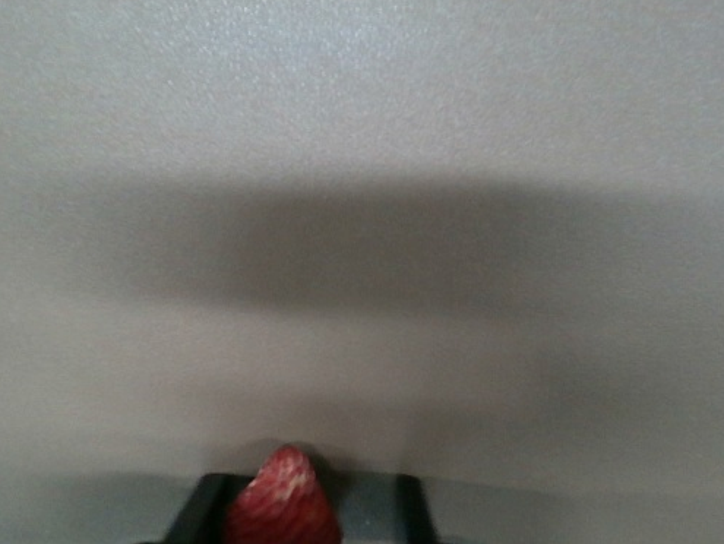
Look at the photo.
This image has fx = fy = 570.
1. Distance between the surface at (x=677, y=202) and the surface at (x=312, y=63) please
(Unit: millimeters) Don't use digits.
Eighty-six millimetres
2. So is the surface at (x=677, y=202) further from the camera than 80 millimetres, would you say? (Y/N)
Y
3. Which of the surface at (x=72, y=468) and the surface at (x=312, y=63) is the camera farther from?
The surface at (x=72, y=468)
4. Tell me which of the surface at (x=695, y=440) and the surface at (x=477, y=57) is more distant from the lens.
The surface at (x=695, y=440)
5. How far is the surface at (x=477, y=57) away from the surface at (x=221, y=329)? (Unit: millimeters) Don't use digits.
Eighty-four millimetres
